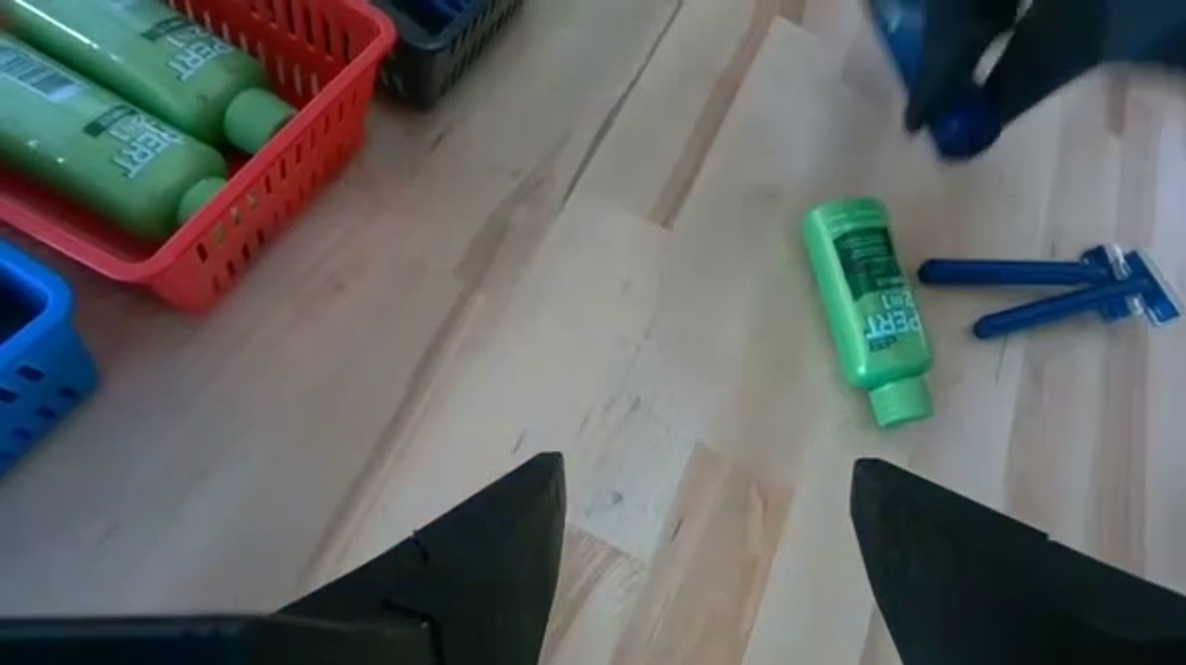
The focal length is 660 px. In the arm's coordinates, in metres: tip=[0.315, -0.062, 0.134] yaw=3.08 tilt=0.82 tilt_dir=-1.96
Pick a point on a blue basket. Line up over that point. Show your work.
Blue basket: at (47, 365)
Spot straight below the gripper: (548, 575)
Offset right in the picture ≈ -0.144 m
Offset up in the picture ≈ 0.042 m
Picture right, in the arm's axes = (cos(yaw), sin(yaw)) = (cos(3.08), sin(3.08)) = (-0.998, 0.062)
Picture up, in the arm's axes = (-sin(yaw), cos(yaw)) = (-0.062, -0.998)
Move = offset right · picture right + offset up · picture up = -0.144 · (-0.998, 0.062) + 0.042 · (-0.062, -0.998) = (0.141, -0.051) m
New position = tip + move = (0.315, -0.062) + (0.141, -0.051) = (0.456, -0.113) m
Length of the move = √(0.141² + (-0.051)²) = 0.150 m
Already lined up (within 0.02 m)? 0.150 ≥ 0.02, so no
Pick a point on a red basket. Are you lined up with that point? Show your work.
Red basket: at (319, 41)
Spot straight below the gripper: (548, 575)
Offset right in the picture ≈ -0.102 m
Offset up in the picture ≈ 0.168 m
Picture right, in the arm's axes = (cos(yaw), sin(yaw)) = (cos(3.08), sin(3.08)) = (-0.998, 0.062)
Picture up, in the arm's axes = (-sin(yaw), cos(yaw)) = (-0.062, -0.998)
Move = offset right · picture right + offset up · picture up = -0.102 · (-0.998, 0.062) + 0.168 · (-0.062, -0.998) = (0.091, -0.174) m
New position = tip + move = (0.315, -0.062) + (0.091, -0.174) = (0.406, -0.236) m
Length of the move = √(0.091² + (-0.174)²) = 0.196 m
Lined up (within 0.02 m)? 0.196 ≥ 0.02, so no
